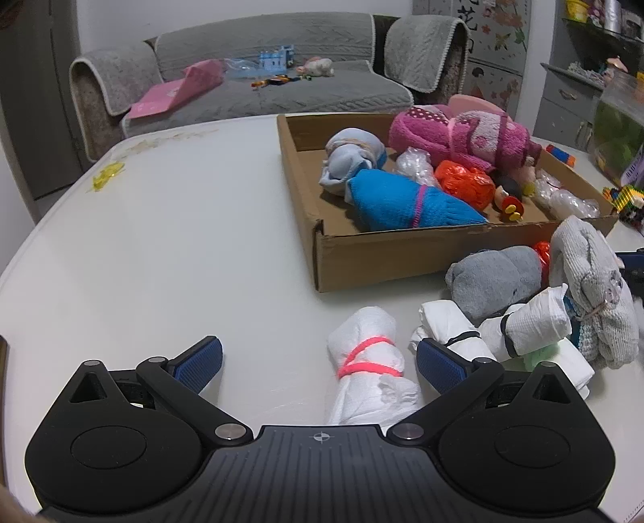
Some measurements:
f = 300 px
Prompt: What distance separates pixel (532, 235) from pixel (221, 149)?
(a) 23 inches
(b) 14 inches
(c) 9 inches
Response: b

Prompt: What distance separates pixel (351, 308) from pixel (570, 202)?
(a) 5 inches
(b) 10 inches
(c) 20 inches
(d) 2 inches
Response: b

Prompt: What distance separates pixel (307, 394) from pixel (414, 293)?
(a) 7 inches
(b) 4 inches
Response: b

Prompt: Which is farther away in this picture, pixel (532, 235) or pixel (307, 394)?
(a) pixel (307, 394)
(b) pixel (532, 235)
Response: b

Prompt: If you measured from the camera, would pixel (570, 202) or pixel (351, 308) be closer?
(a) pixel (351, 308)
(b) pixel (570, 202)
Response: a

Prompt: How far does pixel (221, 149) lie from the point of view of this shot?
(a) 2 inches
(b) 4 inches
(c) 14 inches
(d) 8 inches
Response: c

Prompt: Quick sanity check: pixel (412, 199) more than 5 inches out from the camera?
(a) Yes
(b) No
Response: a

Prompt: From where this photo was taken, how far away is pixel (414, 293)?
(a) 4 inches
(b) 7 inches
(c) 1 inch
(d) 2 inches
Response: b

